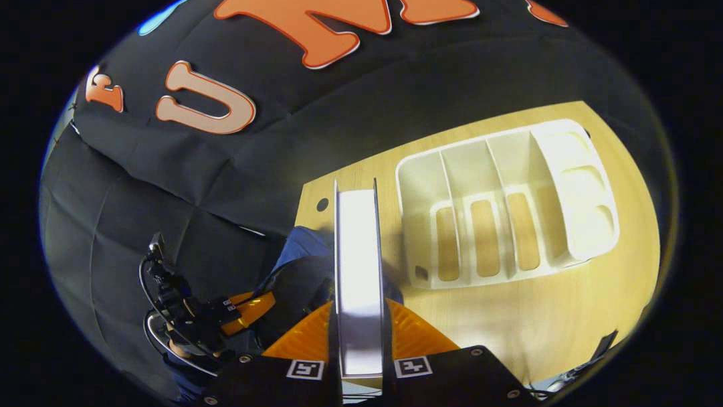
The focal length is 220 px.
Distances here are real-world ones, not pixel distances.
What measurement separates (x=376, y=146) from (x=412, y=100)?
0.228 meters

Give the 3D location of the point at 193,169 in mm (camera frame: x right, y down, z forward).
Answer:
(-643, -160, 634)

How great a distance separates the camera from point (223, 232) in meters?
0.845

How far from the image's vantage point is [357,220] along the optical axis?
165mm

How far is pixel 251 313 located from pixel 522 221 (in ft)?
1.879

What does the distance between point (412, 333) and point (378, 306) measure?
1.64 inches

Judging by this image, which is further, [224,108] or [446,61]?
[224,108]

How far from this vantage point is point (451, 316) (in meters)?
0.368

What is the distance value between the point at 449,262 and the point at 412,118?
16.30 inches

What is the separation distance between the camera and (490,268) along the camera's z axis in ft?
1.261

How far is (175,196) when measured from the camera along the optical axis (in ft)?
2.221

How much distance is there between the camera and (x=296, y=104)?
1.486 feet

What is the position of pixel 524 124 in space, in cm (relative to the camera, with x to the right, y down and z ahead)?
(45.9, -25.8, 43.5)

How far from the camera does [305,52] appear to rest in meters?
0.299

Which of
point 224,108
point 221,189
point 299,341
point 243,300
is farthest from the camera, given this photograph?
point 221,189

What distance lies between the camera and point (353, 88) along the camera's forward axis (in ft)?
1.366

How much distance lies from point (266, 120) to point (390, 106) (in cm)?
32.6

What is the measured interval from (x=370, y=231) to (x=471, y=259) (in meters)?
0.371

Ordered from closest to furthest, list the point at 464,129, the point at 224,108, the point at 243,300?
the point at 243,300, the point at 224,108, the point at 464,129

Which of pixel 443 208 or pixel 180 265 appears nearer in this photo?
pixel 443 208

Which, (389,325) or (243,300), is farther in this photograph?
(243,300)

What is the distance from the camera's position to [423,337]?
0.290 feet

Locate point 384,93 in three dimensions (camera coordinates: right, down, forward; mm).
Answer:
(54, -287, 433)
